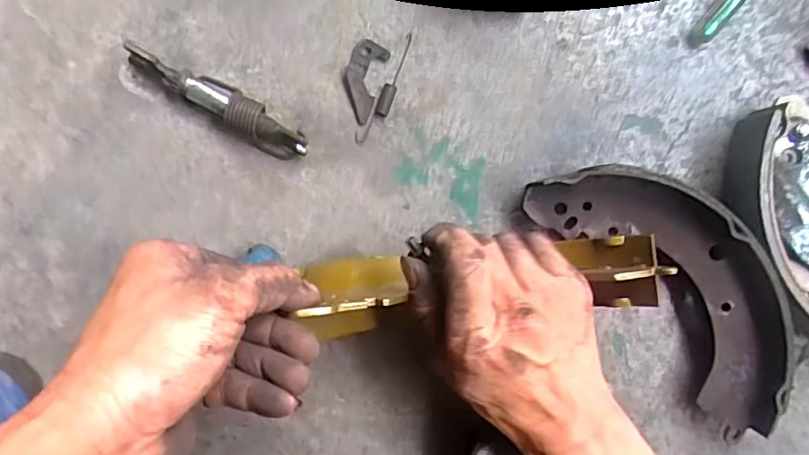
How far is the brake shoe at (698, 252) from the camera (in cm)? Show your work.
Edges: (538, 180), (768, 436)
Physical size across the line of sight ≈ 22.0 cm
Size in the image = √((768 - 538)² + (436 - 180)²) = 344 px
Focal length ≈ 590 px
Depth = focal length × physical size / size in the image = 590 × 22.0 / 344 = 37.7 cm
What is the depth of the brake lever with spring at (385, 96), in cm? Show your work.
Edges: (411, 33), (359, 143)
Physical size across the line of sight ≈ 8.0 cm
Size in the image = √((411 - 359)² + (143 - 33)²) = 122 px
Depth = focal length × physical size / size in the image = 590 × 8.0 / 122 = 38.7 cm
